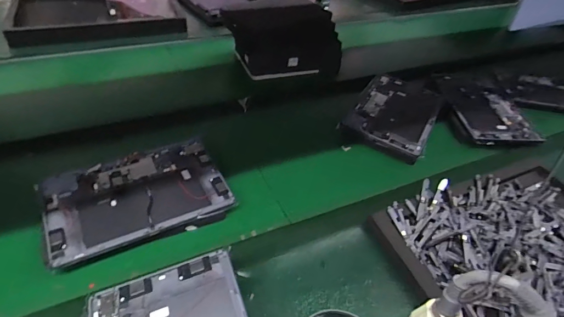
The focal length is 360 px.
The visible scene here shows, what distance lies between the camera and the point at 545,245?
508 mm

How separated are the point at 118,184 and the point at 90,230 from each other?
0.282ft

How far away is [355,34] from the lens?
1.219m

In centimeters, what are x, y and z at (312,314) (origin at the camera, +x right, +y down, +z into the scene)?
(3.9, 20.1, 46.1)

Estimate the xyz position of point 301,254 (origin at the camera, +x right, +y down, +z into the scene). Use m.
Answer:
(0.029, 0.140, 0.524)

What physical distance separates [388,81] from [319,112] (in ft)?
0.735

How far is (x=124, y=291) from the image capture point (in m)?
0.425

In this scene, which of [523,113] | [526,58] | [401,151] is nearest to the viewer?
[401,151]

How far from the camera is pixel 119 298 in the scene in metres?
0.419

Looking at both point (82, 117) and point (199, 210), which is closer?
point (199, 210)

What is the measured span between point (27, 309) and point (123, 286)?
12.6 cm

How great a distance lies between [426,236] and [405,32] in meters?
0.842

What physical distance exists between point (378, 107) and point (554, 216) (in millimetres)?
371

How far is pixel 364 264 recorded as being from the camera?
0.522 m

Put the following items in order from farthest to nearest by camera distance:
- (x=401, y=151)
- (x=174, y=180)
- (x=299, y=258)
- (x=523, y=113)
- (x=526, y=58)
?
(x=526, y=58) → (x=523, y=113) → (x=401, y=151) → (x=174, y=180) → (x=299, y=258)

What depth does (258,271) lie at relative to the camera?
0.494 meters

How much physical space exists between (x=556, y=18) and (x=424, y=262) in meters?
0.881

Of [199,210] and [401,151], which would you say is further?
[401,151]

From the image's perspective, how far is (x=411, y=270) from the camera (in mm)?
501

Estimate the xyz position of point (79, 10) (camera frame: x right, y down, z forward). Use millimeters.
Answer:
(-595, -437, 1054)

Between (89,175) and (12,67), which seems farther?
(12,67)

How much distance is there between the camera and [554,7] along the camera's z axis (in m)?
0.935

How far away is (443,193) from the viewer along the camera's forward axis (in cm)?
59.0
